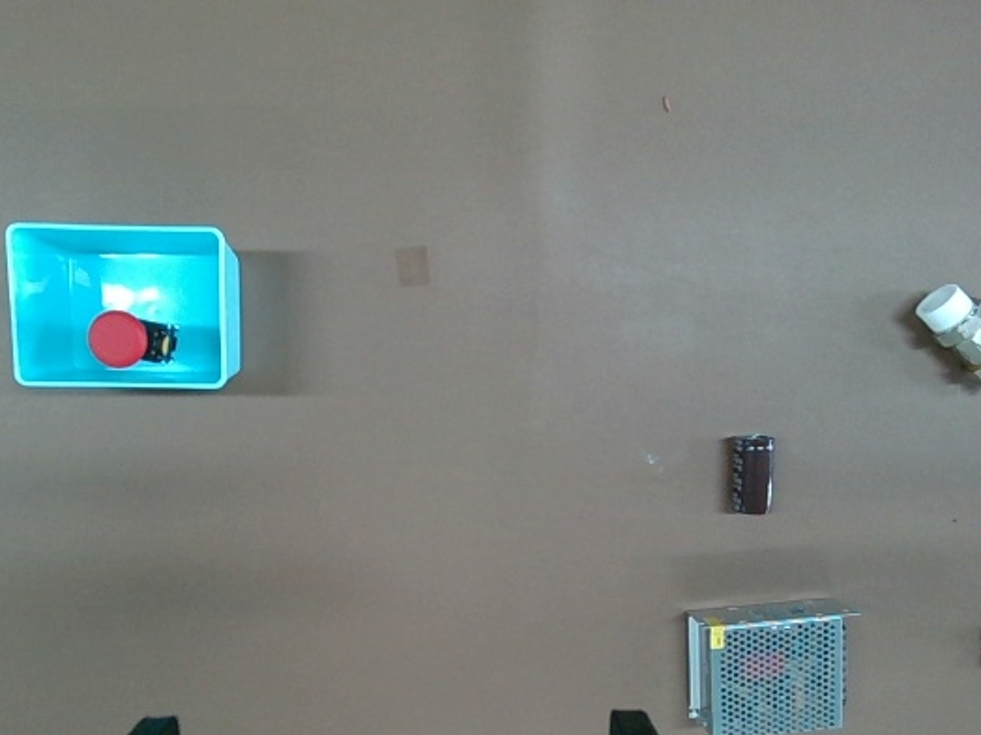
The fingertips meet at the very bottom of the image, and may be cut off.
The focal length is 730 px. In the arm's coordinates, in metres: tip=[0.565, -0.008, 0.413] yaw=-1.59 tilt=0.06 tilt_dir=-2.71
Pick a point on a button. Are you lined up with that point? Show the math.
Button: at (117, 339)
Going straight down, the gripper lands at: (418, 457)
Error right in the image ≈ -0.200 m
Error up in the image ≈ 0.097 m
Image right, in the arm's axes = (cos(yaw), sin(yaw)) = (cos(-1.59), sin(-1.59)) = (-0.019, -1.000)
Image up, in the arm's axes = (-sin(yaw), cos(yaw)) = (1.000, -0.019)
Move = error right · image right + error up · image up = -0.200 · (-0.019, -1.000) + 0.097 · (1.000, -0.019) = (0.101, 0.198) m
Goal = tip + move = (0.565, -0.008) + (0.101, 0.198) = (0.666, 0.190) m
Length of the move = √(0.101² + 0.198²) = 0.222 m
Lined up (within 0.02 m)? 0.222 ≥ 0.02, so no
